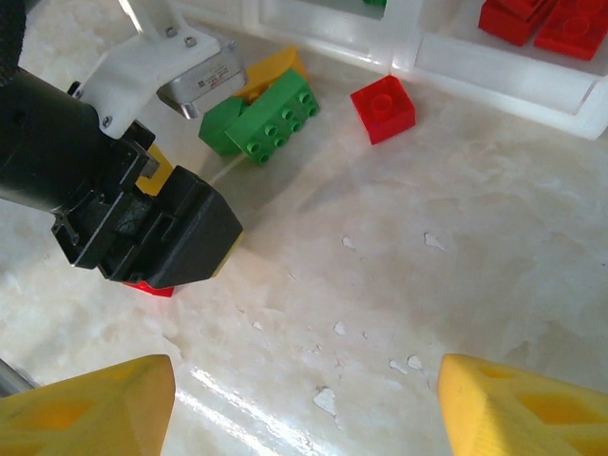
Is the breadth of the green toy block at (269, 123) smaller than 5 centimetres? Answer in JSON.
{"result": true}

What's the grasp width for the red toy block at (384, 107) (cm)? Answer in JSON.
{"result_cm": 3.1}

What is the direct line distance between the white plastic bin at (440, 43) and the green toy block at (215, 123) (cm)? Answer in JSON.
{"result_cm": 15.3}

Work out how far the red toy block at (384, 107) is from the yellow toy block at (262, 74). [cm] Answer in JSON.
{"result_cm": 9.0}

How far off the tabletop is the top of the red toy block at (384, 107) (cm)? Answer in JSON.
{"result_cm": 2.4}

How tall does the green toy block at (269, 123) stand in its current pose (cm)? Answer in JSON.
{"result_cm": 3.1}

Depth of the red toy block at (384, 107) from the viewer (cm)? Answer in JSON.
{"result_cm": 23.7}

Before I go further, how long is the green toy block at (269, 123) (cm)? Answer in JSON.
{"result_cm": 6.2}

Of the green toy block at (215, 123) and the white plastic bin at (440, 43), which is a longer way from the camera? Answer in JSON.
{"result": "green toy block"}

